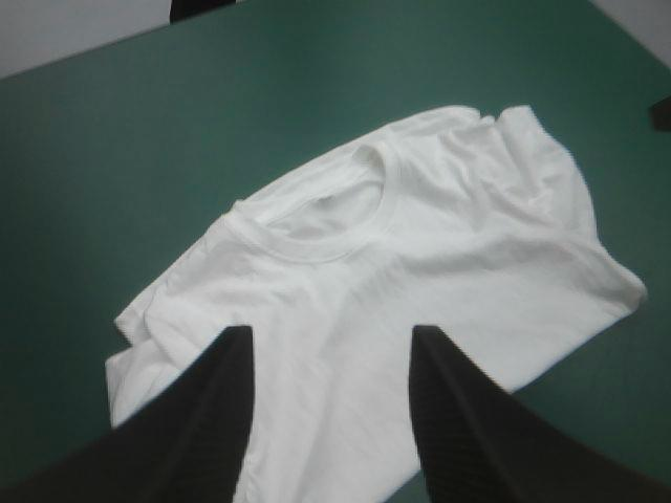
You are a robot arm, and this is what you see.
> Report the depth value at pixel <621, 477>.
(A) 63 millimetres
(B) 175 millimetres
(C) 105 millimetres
A
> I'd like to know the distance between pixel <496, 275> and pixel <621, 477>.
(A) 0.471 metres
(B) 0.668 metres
A
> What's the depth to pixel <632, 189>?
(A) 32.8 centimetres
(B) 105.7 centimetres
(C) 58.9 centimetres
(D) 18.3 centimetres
C
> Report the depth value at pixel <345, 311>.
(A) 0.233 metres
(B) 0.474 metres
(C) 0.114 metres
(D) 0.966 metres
B
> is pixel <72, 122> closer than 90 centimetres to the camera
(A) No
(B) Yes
B
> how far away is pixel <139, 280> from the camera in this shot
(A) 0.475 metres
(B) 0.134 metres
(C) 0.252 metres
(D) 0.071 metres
A
